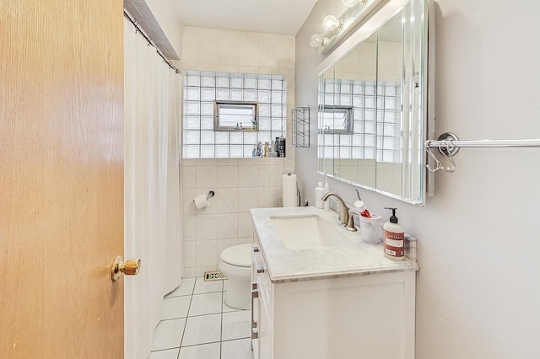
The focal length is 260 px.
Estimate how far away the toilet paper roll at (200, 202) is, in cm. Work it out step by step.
Endpoints: (194, 204), (208, 200)
Actual size: about 14.0 cm
Size in pixels = sqrt((208 - 194)^2 + (204 - 200)^2) = 15 px
Depth = focal length * actual size / size in pixels = 260 * 14.0 / 15 = 242.7 cm
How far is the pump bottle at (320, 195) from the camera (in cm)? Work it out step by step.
Endpoints: (320, 181), (320, 208)
Actual size: about 18.8 cm
Size in pixels = 208 - 181 = 27 px
Depth = focal length * actual size / size in pixels = 260 * 18.8 / 27 = 181.0 cm
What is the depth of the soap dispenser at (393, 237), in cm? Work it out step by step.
Endpoints: (393, 207), (394, 259)
Actual size: about 19.4 cm
Size in pixels = sqrt((394 - 393)^2 + (259 - 207)^2) = 52 px
Depth = focal length * actual size / size in pixels = 260 * 19.4 / 52 = 97.0 cm
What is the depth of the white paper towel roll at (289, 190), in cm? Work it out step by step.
Endpoints: (289, 174), (290, 207)
Actual size: about 30.5 cm
Size in pixels = sqrt((290 - 289)^2 + (207 - 174)^2) = 33 px
Depth = focal length * actual size / size in pixels = 260 * 30.5 / 33 = 240.3 cm
